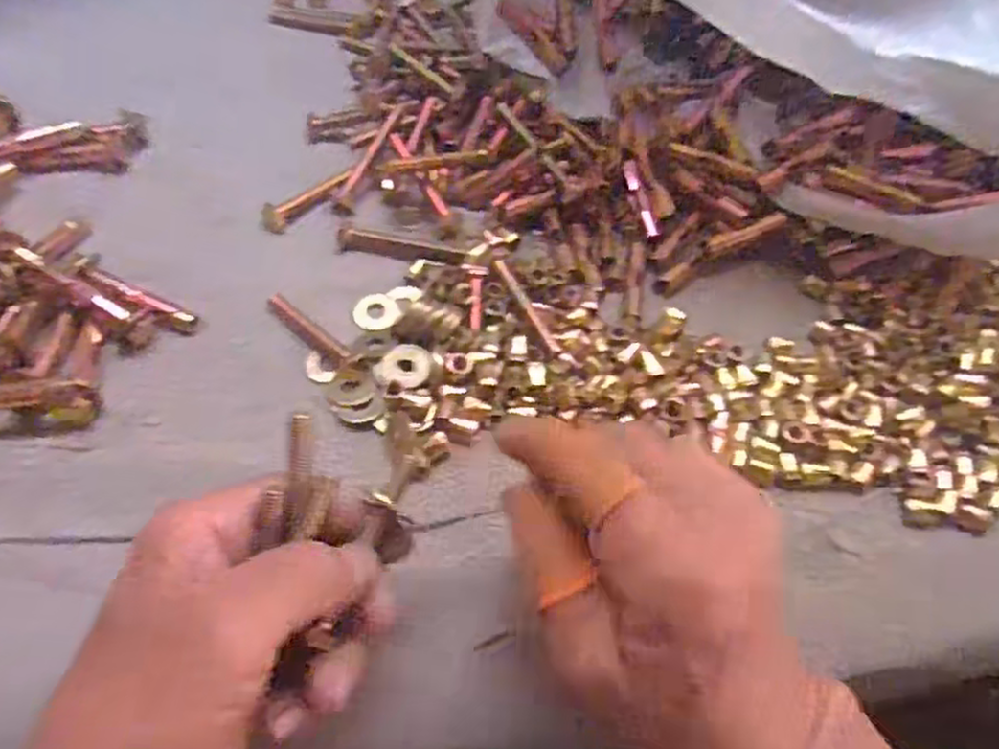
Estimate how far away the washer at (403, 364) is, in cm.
31.4
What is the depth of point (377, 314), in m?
0.344
